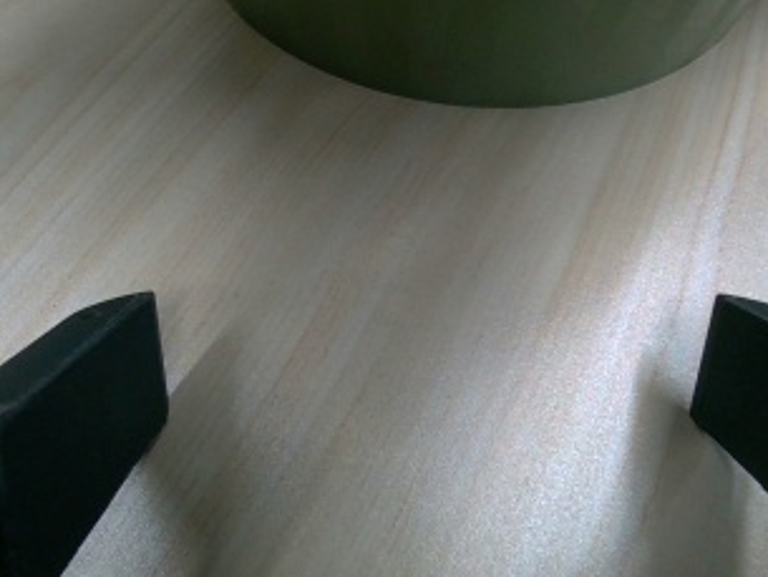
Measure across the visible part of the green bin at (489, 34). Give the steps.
Physical size ≈ 11.2 cm
Opposite edges: (268, 40), (718, 40)
Apparent size = 718 − 268 = 450 px
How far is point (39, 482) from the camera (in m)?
0.06
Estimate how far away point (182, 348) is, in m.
0.10
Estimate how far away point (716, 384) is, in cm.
8.1
